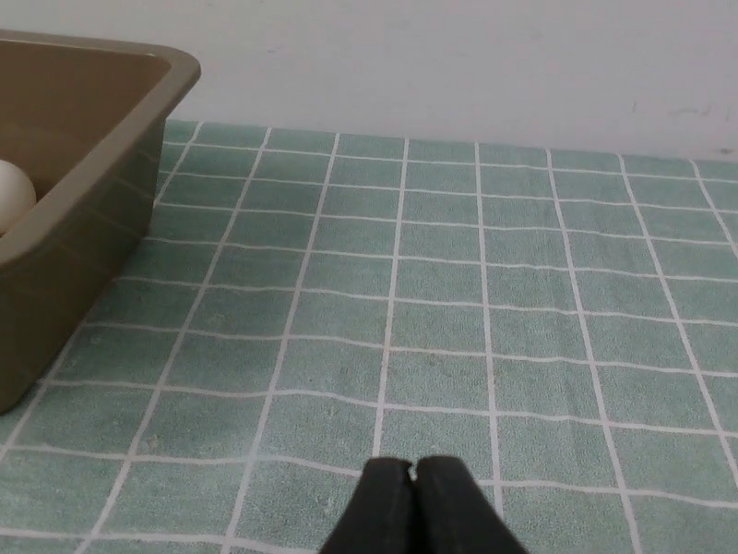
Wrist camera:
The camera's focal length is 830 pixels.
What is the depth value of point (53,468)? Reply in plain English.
Approximately 32.0cm.

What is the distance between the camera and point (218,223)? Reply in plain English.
It's roughly 47.7cm from the lens.

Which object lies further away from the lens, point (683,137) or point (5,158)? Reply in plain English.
It would be point (683,137).

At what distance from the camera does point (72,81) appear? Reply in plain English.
Point (72,81) sits about 45.4cm away.

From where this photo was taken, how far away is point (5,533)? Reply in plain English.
The depth is 29.4cm.

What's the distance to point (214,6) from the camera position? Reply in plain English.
Estimated at 54.9cm.

